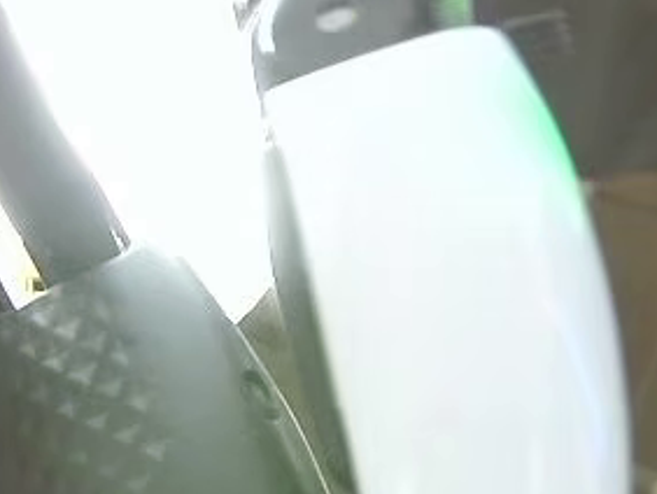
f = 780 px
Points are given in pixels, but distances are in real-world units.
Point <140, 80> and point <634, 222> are 2.86 m apart.
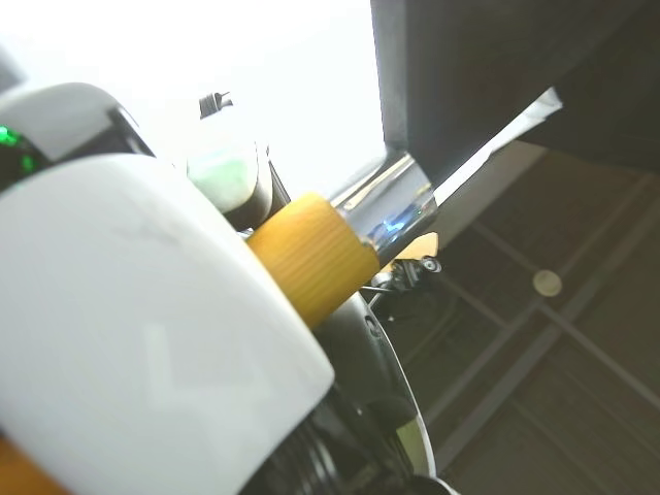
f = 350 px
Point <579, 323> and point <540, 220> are 0.75 m apart.
